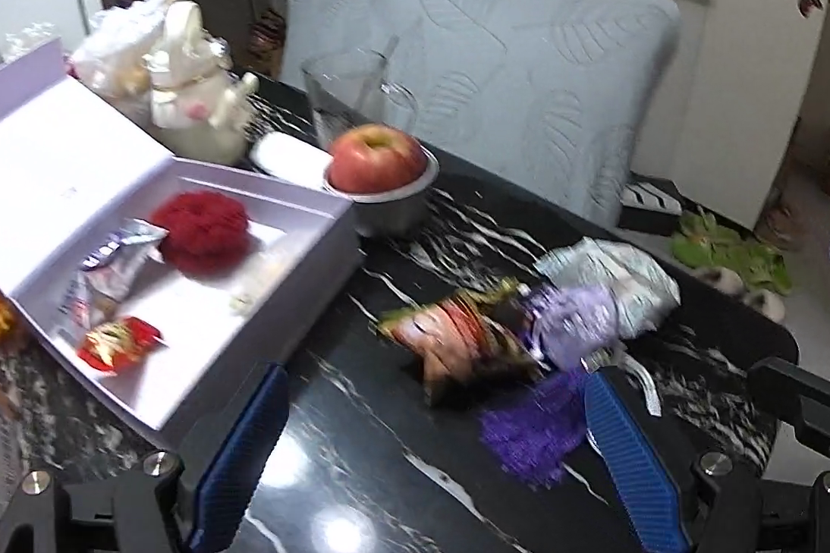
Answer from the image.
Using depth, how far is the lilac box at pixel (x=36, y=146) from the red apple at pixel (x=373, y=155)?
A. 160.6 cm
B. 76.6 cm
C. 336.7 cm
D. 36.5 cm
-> D
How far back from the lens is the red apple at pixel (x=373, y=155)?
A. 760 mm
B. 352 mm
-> B
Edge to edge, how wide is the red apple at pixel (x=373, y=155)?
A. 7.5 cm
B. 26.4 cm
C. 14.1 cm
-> A
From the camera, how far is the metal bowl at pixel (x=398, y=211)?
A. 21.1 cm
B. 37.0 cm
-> B
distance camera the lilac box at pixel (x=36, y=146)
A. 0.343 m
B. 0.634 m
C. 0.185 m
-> A
